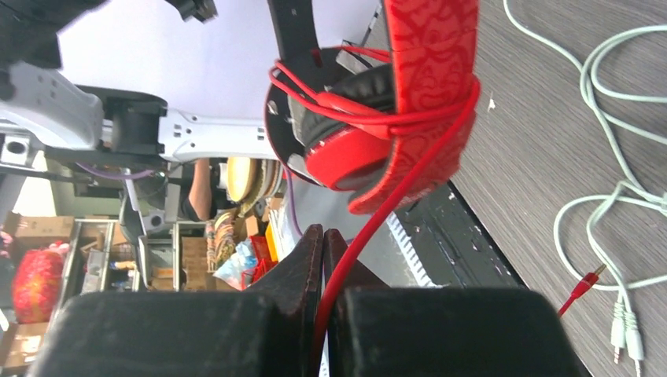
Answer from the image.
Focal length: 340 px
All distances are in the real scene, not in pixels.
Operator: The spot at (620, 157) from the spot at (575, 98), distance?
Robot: 0.069m or so.
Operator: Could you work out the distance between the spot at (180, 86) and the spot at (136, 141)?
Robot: Estimated: 0.307m.
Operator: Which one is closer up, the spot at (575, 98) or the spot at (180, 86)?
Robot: The spot at (575, 98), I think.
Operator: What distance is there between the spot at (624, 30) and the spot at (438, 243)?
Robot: roughly 0.279m
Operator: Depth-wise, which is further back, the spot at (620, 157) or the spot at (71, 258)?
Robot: The spot at (71, 258) is the more distant one.
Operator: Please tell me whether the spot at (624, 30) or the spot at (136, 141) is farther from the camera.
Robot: The spot at (136, 141) lies farther out.
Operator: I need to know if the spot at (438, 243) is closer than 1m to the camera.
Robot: yes
